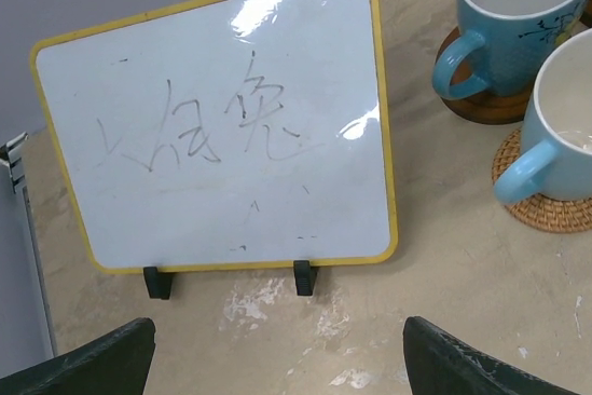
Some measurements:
Along the tool axis, the small whiteboard at 220,122 sits beyond the tool tip by 222 millimeters.
The straight-line distance between the gripper tips and the dark wooden coaster at 485,107 is 302 millimeters.
Measured from the fingertips, the woven coaster at 538,212 is 271 millimeters away.
The remaining forward travel before the fingers are even with the blue-grey cup at 512,31 is 205 millimeters.
Seen from the wrist camera, the blue-grey cup at 512,31 is offset from the fingertips by 147 millimeters to the right.
The lateral shift required before the jaws line up with the small whiteboard at 220,122 is 54 millimeters to the left.
